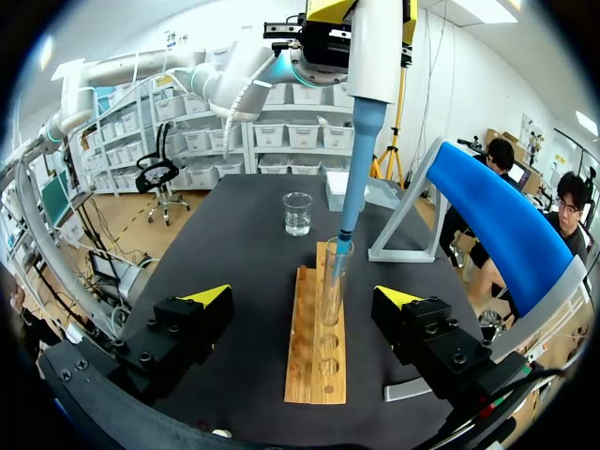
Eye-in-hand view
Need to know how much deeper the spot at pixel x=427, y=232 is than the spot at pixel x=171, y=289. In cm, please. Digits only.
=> 16.0
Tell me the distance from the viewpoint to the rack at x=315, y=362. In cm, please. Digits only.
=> 16.7
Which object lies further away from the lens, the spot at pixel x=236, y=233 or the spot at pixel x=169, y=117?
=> spot at pixel x=169, y=117
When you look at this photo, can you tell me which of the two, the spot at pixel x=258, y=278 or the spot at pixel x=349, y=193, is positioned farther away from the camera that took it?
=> spot at pixel x=258, y=278
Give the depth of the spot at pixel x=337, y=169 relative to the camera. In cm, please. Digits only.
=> 207.4
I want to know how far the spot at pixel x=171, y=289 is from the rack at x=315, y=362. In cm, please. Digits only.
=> 31.4
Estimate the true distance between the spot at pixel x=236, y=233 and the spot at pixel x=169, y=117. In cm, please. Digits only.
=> 199.7
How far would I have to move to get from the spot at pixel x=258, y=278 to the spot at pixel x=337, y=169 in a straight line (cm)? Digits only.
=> 189.1
